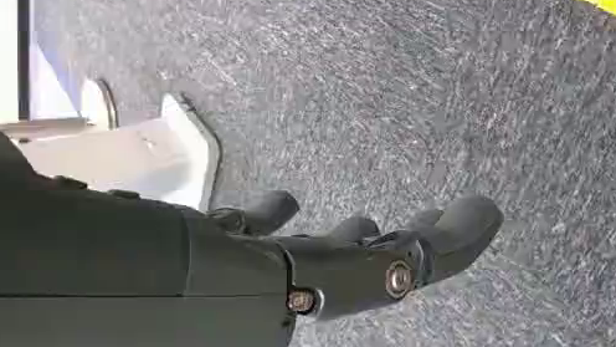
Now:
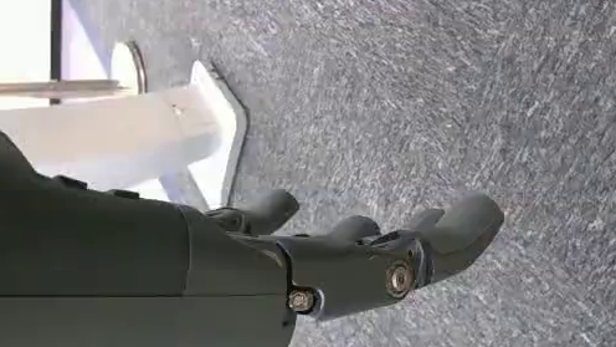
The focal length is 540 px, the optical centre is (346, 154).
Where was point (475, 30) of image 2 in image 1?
[433, 49]
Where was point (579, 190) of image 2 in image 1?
[540, 195]
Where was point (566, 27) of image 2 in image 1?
[517, 42]
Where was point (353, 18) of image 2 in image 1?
[318, 43]
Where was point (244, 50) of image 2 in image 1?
[213, 81]
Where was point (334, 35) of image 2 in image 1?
[301, 61]
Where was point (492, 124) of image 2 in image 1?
[455, 138]
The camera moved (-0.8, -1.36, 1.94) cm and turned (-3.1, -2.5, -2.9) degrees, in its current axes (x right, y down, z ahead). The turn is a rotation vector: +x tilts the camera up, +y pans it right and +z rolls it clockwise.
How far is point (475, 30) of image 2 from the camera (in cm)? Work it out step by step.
Same point in image 1: (433, 49)
Lens distortion: small
Without the rotation = (433, 49) rotated by (3.1, 2.5, 2.9) degrees = (465, 23)
Shift in x = 465 - 475 = -10 px
Pixels from centre = 465 - 346 = 119 px
Depth = (focal length × move right - pixels from centre × move ahead) / shift = (540 × (-0.8) - 119 × 1.94) / (-10) = (-432 - 230.86) / (-10) = -662.86 / (-10) = 66.3 cm
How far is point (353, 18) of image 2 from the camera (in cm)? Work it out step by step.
Same point in image 1: (318, 43)
Lens distortion: small
Without the rotation = (318, 43) rotated by (3.1, 2.5, 2.9) degrees = (348, 12)
Shift in y = 12 - 18 = -6 px, too small to triangulate
Estimated depth ≈ 84.2 cm
